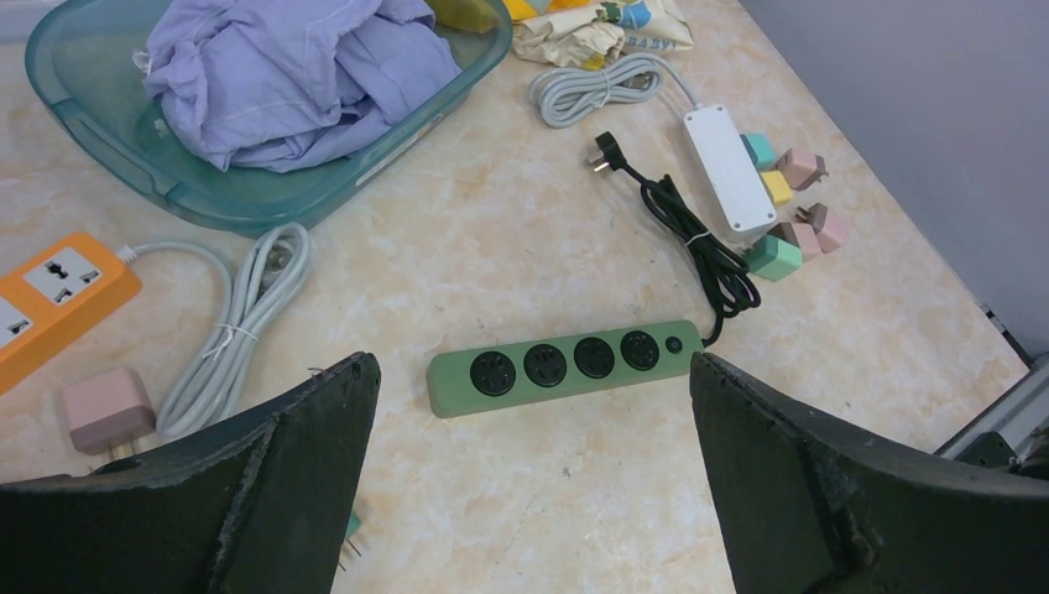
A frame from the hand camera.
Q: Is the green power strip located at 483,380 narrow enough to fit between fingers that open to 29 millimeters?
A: no
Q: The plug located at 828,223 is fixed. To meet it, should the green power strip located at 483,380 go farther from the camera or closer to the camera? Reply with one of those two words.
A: farther
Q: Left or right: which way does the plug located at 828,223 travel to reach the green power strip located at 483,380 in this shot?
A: left
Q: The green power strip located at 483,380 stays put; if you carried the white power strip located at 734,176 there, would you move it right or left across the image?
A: left
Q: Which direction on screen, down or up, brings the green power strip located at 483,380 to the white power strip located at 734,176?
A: up
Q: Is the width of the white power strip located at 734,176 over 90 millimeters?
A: no
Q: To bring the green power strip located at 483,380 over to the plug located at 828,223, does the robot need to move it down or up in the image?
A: up
